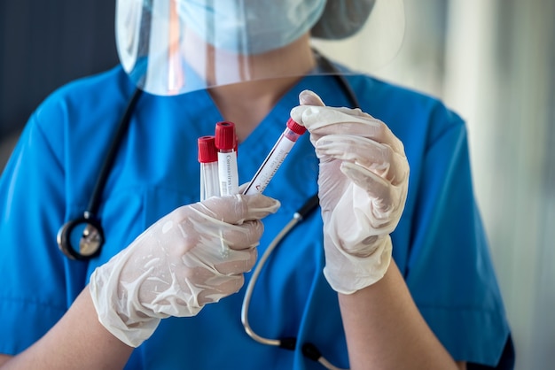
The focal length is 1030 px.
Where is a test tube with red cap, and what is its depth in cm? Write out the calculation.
Pixel: (275, 158)
Edge pixels: (250, 193), (298, 124)
Span in the image = √((298 − 250)² + (193 − 124)²) = 84 px
True span ≈ 7.3 cm
Distance from the camera = focal length × true span ÷ span in the image = 1030 × 7.3 ÷ 84 = 89.5 cm
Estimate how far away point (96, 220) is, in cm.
105.9
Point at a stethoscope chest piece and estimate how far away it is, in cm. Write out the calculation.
Pixel: (81, 237)
Edge pixels: (62, 251), (99, 224)
Span in the image = √((99 − 62)² + (251 − 224)²) = 46 px
True span ≈ 4.7 cm
Distance from the camera = focal length × true span ÷ span in the image = 1030 × 4.7 ÷ 46 = 105.2 cm
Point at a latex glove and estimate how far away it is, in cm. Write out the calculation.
Pixel: (355, 189)
Edge pixels: (344, 108), (367, 285)
Span in the image = √((367 − 344)² + (285 − 108)²) = 178 px
True span ≈ 15.6 cm
Distance from the camera = focal length × true span ÷ span in the image = 1030 × 15.6 ÷ 178 = 90.3 cm
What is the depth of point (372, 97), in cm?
113.4
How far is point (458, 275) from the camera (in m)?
1.104
